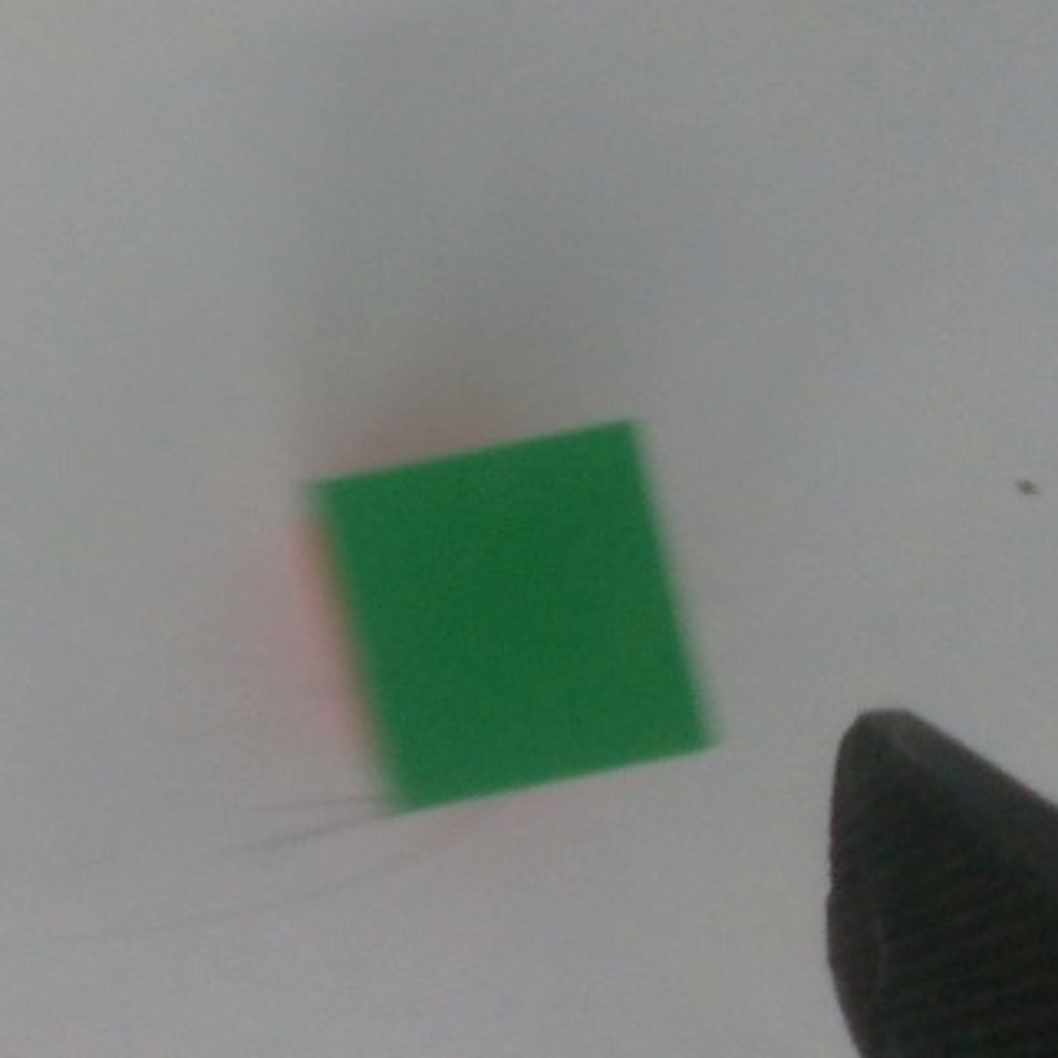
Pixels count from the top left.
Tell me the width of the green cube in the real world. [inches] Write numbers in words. two inches
